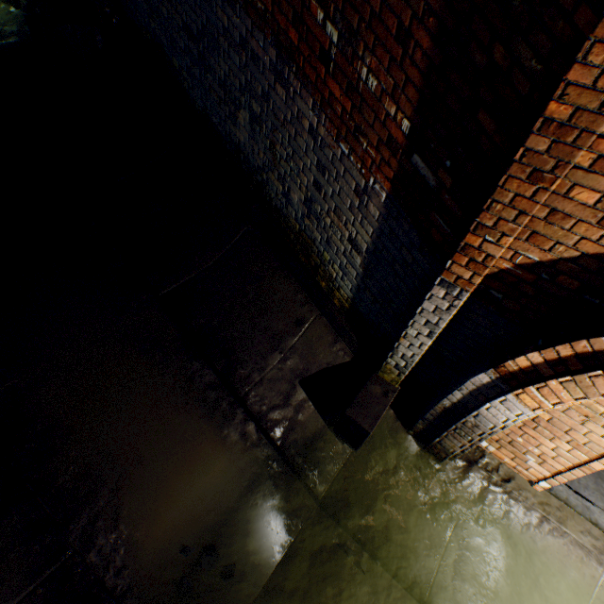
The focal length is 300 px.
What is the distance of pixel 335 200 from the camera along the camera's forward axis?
9.92ft

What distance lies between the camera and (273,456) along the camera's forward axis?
3311 millimetres

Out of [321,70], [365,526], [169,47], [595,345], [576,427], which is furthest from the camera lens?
[169,47]

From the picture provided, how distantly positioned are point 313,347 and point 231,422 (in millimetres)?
1264

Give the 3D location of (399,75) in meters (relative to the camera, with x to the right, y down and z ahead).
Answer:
(0.68, -1.59, 2.12)

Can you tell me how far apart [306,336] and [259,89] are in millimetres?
2672

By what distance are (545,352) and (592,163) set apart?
4.16 feet

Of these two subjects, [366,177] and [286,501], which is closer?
[366,177]

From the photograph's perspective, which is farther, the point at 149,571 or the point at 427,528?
the point at 427,528

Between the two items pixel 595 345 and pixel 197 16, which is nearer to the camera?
pixel 595 345

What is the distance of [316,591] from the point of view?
9.36 feet

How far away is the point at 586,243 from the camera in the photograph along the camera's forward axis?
193 cm

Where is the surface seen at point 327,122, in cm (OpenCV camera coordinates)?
(22, -159, 267)

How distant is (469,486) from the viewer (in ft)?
11.0

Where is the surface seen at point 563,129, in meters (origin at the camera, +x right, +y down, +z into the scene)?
(1.31, -0.86, 1.51)

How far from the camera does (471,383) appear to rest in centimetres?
273

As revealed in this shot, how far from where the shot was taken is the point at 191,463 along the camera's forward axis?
9.52 ft

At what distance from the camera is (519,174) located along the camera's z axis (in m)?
1.77

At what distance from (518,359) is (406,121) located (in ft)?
6.60

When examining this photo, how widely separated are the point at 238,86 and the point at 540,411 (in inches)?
162

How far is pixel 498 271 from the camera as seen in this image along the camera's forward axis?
93.5 inches

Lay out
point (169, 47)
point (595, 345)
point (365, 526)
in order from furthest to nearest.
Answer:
1. point (169, 47)
2. point (365, 526)
3. point (595, 345)

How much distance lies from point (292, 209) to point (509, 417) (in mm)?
2916
